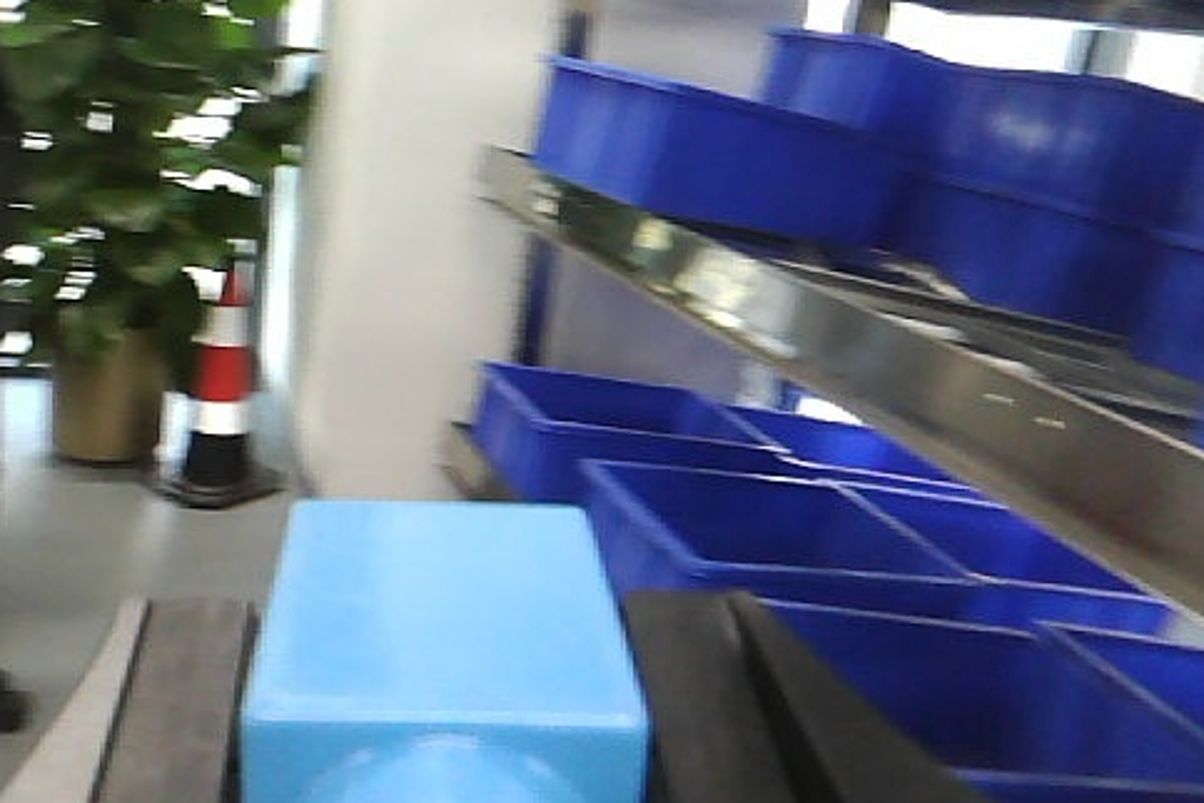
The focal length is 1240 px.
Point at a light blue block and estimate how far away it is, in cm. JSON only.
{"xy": [444, 721], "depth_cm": 8.8}
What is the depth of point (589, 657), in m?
0.097
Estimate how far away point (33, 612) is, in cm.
247.0
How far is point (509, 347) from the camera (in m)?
2.276
